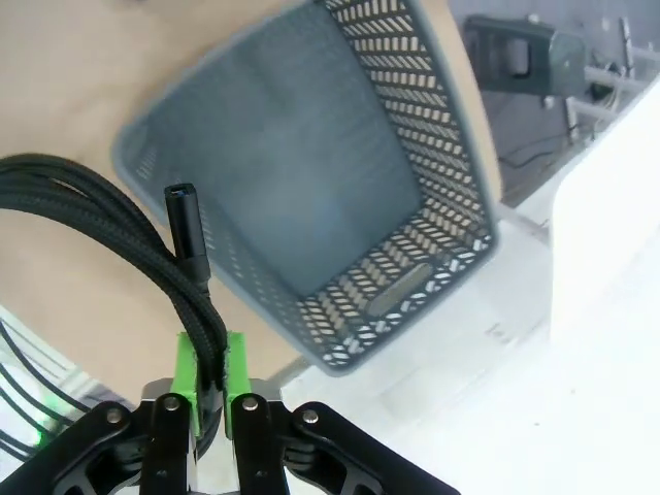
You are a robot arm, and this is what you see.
Looking at this photo, what's the depth of the spot at pixel column 48, row 315 in cm? Round it. Format: JSON
Answer:
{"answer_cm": 33}
How far away from the viewer does the spot at pixel column 215, row 120 sit in cm? Round it. Format: JSON
Answer:
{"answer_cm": 31}
I need to know if the spot at pixel column 211, row 174 is closer than 20 cm to the camera. Format: JSON
Answer:
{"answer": false}
The spot at pixel column 566, row 187 closer than 100 cm to the lens? Format: JSON
Answer:
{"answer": true}
Is the spot at pixel column 574, row 21 or the spot at pixel column 350, row 124 the nearer one? Format: JSON
Answer:
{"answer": "spot at pixel column 350, row 124"}
Can you tell how far the spot at pixel column 453, row 451 is from the camera in cm? Round it. Format: JSON
Answer:
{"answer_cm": 120}
